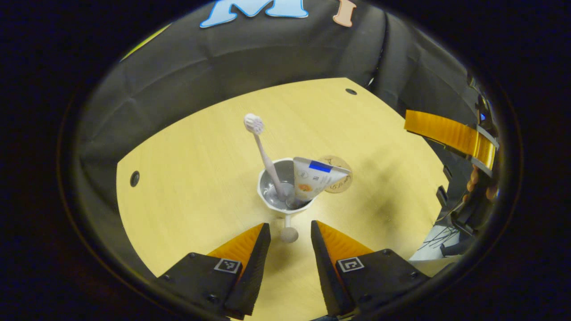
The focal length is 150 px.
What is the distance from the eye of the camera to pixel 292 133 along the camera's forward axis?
1.318 feet

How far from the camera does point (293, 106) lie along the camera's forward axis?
1.522ft

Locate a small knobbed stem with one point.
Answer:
(289, 232)

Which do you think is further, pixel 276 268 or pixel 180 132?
pixel 180 132

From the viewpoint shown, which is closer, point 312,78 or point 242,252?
point 242,252

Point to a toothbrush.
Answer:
(268, 165)

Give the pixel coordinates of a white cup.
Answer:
(273, 196)

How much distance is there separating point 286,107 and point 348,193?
0.368 meters

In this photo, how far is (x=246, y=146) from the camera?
372mm

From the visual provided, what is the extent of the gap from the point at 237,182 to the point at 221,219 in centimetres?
10.6

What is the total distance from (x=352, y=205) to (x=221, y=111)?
20.84 inches

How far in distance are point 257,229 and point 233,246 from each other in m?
0.040

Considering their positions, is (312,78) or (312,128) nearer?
(312,128)

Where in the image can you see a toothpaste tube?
[314, 177]

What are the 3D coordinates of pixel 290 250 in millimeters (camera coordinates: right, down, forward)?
(10, 210, 241)

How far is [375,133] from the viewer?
0.428 m

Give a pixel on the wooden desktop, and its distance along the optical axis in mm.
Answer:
(192, 178), 311 mm

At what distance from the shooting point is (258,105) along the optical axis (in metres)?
0.461

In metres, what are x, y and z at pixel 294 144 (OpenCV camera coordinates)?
(0.025, -0.053, 0.379)

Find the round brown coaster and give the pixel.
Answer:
(342, 182)

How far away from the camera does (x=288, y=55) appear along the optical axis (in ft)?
1.491

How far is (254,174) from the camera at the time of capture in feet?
1.083

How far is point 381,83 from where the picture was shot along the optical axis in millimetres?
627
